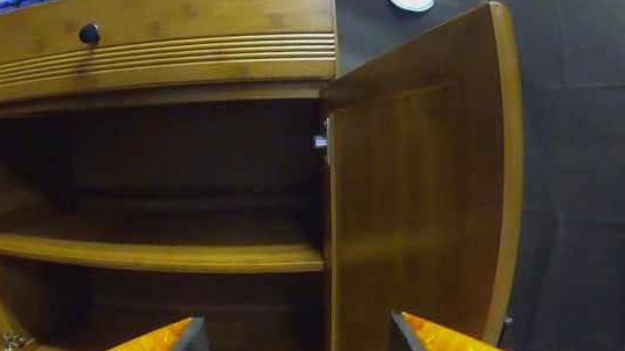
Q: Can you tell how much farther the camera is from point column 175, row 262 than from point column 509, row 256 in inches?
A: 10.8
Q: depth check: point column 530, row 247 beyond point column 212, row 116? Return a boolean.
A: True
Q: How far does point column 549, row 117 lie from the point of view of this shot in inches?
A: 35.5
Q: How far back from the lens is point column 227, row 335 in inches?
A: 27.5
Q: how far apart point column 212, row 116 and point column 227, row 335
Measure in inches.
A: 21.3
Q: Is the camera more than 50 inches away from point column 79, row 291? Return a boolean.
A: False
